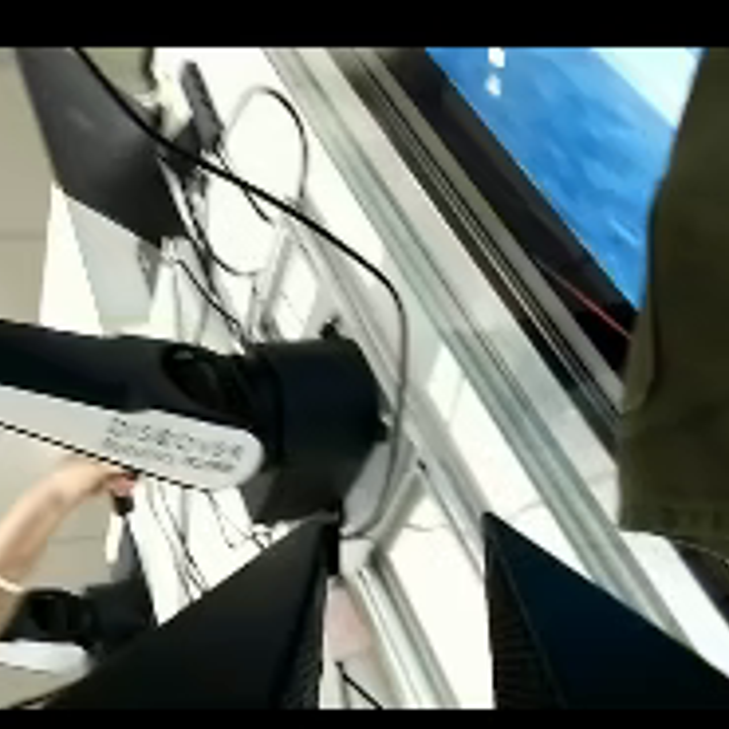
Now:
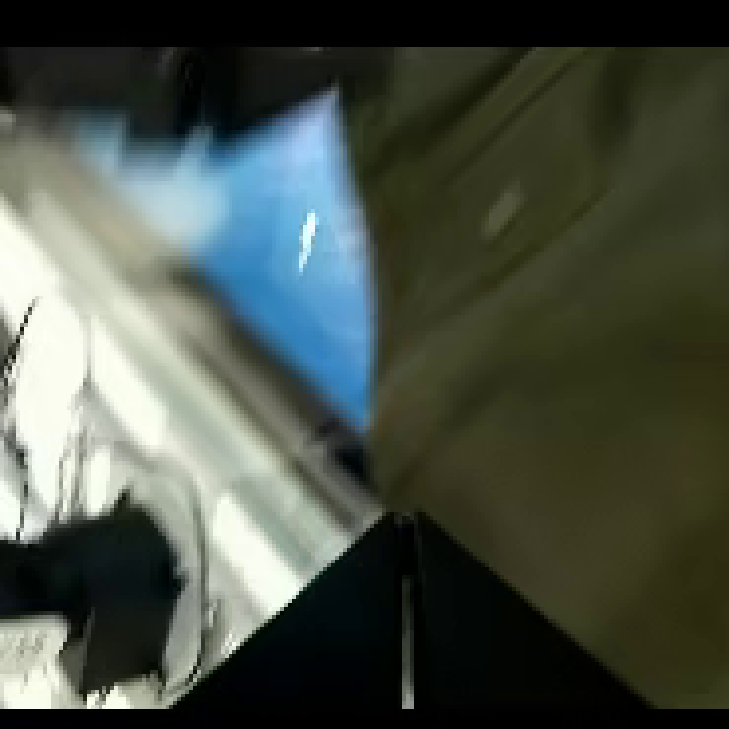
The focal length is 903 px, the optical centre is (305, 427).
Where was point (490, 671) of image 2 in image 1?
on the gripper
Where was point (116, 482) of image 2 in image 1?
[317, 311]
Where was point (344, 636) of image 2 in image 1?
on the gripper
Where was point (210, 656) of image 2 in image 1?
[400, 514]
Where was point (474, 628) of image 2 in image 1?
on the gripper
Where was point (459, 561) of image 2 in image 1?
on the gripper
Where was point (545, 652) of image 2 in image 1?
on the gripper
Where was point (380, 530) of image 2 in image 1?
on the gripper
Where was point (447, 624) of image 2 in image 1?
on the gripper
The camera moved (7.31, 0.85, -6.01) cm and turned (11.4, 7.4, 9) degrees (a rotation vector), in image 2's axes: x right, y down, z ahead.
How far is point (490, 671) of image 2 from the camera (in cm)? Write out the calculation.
Match in image 1: it moves with the camera, so can't triangulate
Depth by eye ≈ 10.6 cm
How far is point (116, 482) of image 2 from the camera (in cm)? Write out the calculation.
Match in image 1: (317, 311)
Lens distortion: small
Corrected for the turn = (317, 311) rotated by (-11.4, -7.4, -9) degrees = (196, 500)
Shift in x = 196 − 116 = 80 px
Pixels from centre = 196 − 305 = -109 px
Depth = (focal length × move right − pixels from centre × move ahead) / shift = (903 × 7.31 − (-109) × (-6.01)) / 80 = (6600.93 − 655.09) / 80 = 5945.84 / 80 = 74.3 cm
